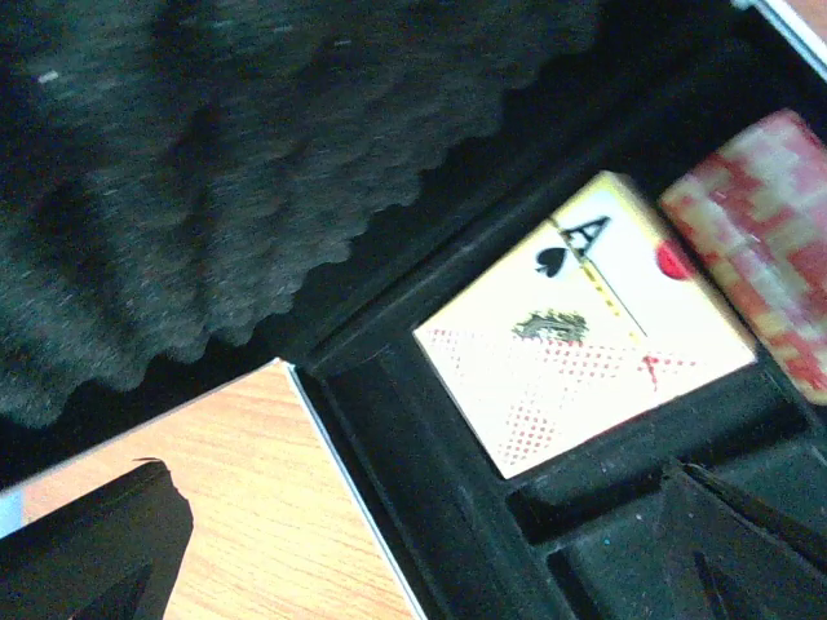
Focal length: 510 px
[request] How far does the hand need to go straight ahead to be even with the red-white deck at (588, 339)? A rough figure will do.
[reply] 7 cm
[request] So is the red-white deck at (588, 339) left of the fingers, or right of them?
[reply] Right
